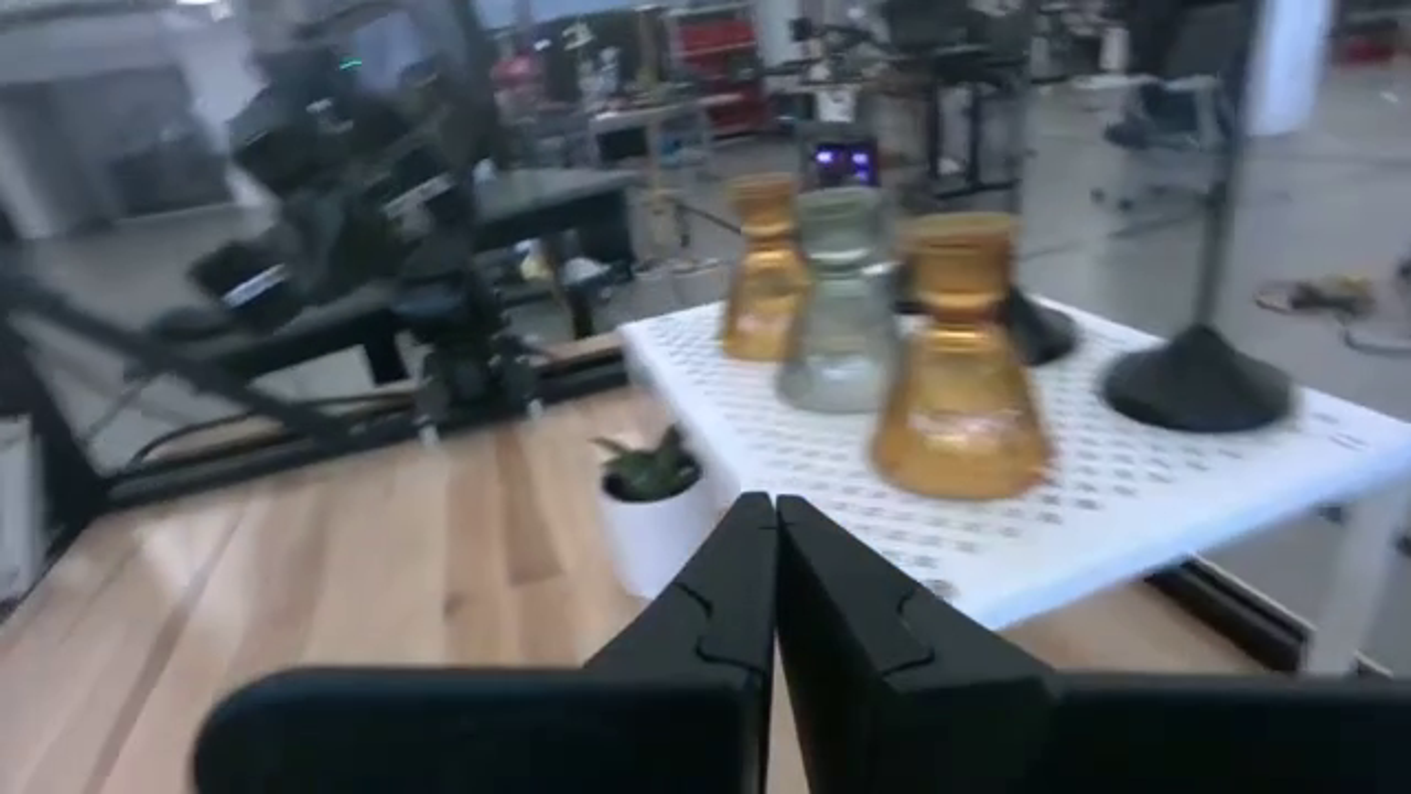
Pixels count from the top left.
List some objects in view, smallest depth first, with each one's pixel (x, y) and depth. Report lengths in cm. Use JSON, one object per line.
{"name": "white perforated platform", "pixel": [1121, 499], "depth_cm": 24.2}
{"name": "amber glass vase", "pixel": [960, 420], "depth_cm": 25.3}
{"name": "black cone stand", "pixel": [1193, 382], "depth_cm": 27.8}
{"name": "clear glass vase", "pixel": [843, 345], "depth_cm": 32.4}
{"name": "black cone stand", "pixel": [1039, 334], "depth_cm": 34.6}
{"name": "amber glass vase", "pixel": [766, 287], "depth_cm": 39.8}
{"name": "white potted plant", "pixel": [658, 512], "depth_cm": 42.6}
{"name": "black office chair", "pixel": [1209, 38], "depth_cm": 382.9}

